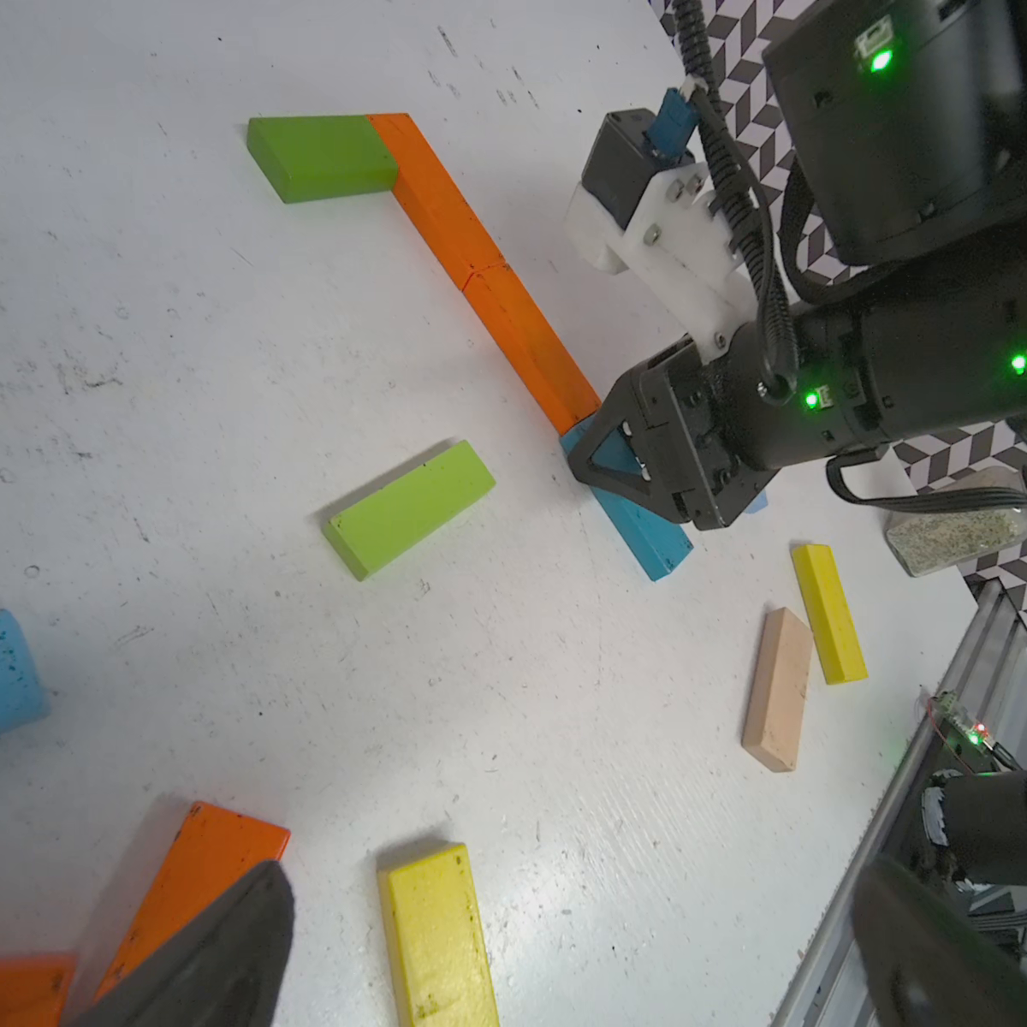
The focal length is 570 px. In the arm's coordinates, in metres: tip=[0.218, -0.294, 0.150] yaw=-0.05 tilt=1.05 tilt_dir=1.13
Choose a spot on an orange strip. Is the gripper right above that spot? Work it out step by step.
Orange strip: pixel (222, 843)
Going straight down, the gripper lands at: (338, 863)
Offset right in the picture ≈ -0.037 m
Offset up in the picture ≈ 0.005 m
Picture right, in the arm's axes = (cos(yaw), sin(yaw)) = (cos(-0.05), sin(-0.05)) = (0.999, -0.050)
Picture up, in the arm's axes = (-sin(yaw), cos(yaw)) = (0.050, 0.999)
Move = offset right × picture right + offset up × picture up = -0.037 × (0.999, -0.050) + 0.005 × (0.050, 0.999) = (-0.037, 0.007) m
Goal = tip + move = (0.218, -0.294) + (-0.037, 0.007) = (0.181, -0.287) m
Length of the move = √((-0.037)² + 0.007²) = 0.038 m
Lined up (within 0.02 m)? 0.038 ≥ 0.02, so no
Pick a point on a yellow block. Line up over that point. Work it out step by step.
Yellow block: pixel (433, 917)
Going straight down, the gripper lands at: (338, 863)
Offset right in the picture ≈ 0.031 m
Offset up in the picture ≈ -0.015 m
Picture right, in the arm's axes = (cos(yaw), sin(yaw)) = (cos(-0.05), sin(-0.05)) = (0.999, -0.050)
Picture up, in the arm's axes = (-sin(yaw), cos(yaw)) = (0.050, 0.999)
Move = offset right × picture right + offset up × picture up = 0.031 × (0.999, -0.050) + (-0.015) × (0.050, 0.999) = (0.030, -0.017) m
Goal = tip + move = (0.218, -0.294) + (0.030, -0.017) = (0.248, -0.311) m
Length of the move = √(0.030² + (-0.017)²) = 0.034 m
Lined up already (within 0.02 m)? 0.034 ≥ 0.02, so no
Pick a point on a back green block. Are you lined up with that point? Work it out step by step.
Back green block: pixel (382, 525)
Going straight down, the gripper lands at: (338, 863)
Offset right in the picture ≈ -0.003 m
Offset up in the picture ≈ 0.113 m
Picture right, in the arm's axes = (cos(yaw), sin(yaw)) = (cos(-0.05), sin(-0.05)) = (0.999, -0.050)
Picture up, in the arm's axes = (-sin(yaw), cos(yaw)) = (0.050, 0.999)
Move = offset right × picture right + offset up × picture up = -0.003 × (0.999, -0.050) + 0.113 × (0.050, 0.999) = (0.003, 0.113) m
Goal = tip + move = (0.218, -0.294) + (0.003, 0.113) = (0.221, -0.181) m
Length of the move = √(0.003² + 0.113²) = 0.113 m
Lined up (within 0.02 m)? 0.113 ≥ 0.02, so no
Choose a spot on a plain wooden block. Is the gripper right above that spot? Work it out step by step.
Plain wooden block: pixel (786, 639)
Going straight down, the gripper lands at: (338, 863)
Offset right in the picture ≈ 0.243 m
Offset up in the picture ≈ 0.111 m
Picture right, in the arm's axes = (cos(yaw), sin(yaw)) = (cos(-0.05), sin(-0.05)) = (0.999, -0.050)
Picture up, in the arm's axes = (-sin(yaw), cos(yaw)) = (0.050, 0.999)
Move = offset right × picture right + offset up × picture up = 0.243 × (0.999, -0.050) + 0.111 × (0.050, 0.999) = (0.248, 0.099) m
Goal = tip + move = (0.218, -0.294) + (0.248, 0.099) = (0.466, -0.195) m
Length of the move = √(0.248² + 0.099²) = 0.267 m
Lined up (within 0.02 m)? 0.267 ≥ 0.02, so no
